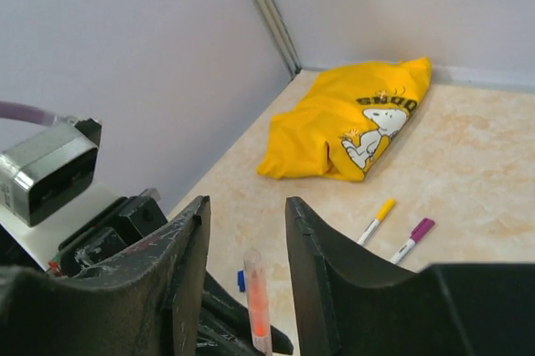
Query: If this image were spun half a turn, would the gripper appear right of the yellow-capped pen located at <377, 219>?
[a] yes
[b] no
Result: a
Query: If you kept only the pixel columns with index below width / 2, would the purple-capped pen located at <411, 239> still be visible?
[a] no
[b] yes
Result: a
